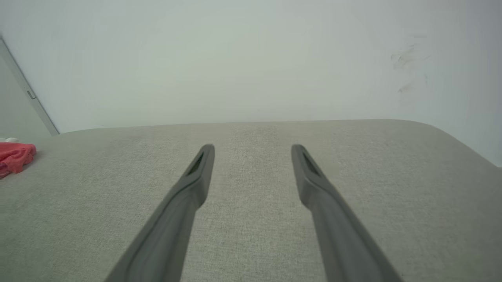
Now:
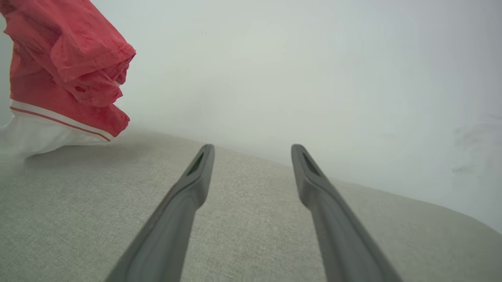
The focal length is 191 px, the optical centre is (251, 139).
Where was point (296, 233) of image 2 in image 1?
[266, 157]
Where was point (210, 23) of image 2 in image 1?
[161, 17]
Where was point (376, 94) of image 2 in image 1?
[318, 43]
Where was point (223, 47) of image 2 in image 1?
[179, 35]
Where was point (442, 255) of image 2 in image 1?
[378, 146]
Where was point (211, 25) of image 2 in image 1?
[163, 18]
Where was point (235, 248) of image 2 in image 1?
[223, 174]
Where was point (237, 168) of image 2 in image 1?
[217, 131]
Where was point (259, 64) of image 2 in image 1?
[215, 43]
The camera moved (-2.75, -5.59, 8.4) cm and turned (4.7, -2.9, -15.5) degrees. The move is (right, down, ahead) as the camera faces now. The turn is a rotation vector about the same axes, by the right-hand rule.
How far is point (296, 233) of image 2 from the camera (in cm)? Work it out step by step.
Match in image 1: (266, 157)
Lens distortion: small
Corrected for the turn = (266, 157) rotated by (-4.7, 2.9, 15.5) degrees = (268, 178)
Parallax in y = 178 − 233 = -55 px
Pixels from centre = 178 − 139 = 39 px
Depth = (focal length × move down − pixels from centre × move ahead) ÷ parallax = (191 × (-5.59) − 39 × 8.4) ÷ (-55) = (-1067.69 − 327.6) ÷ (-55) = -1395.29 ÷ (-55) = 25.4 cm
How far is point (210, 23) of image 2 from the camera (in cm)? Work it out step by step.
Match in image 1: (161, 17)
Lens distortion: small
Corrected for the turn = (161, 17) rotated by (-4.7, 2.9, 15.5) degrees = (208, 23)
Parallax in x = 208 − 210 = -2 px, too small to triangulate
Estimated depth ≈ 52.5 cm
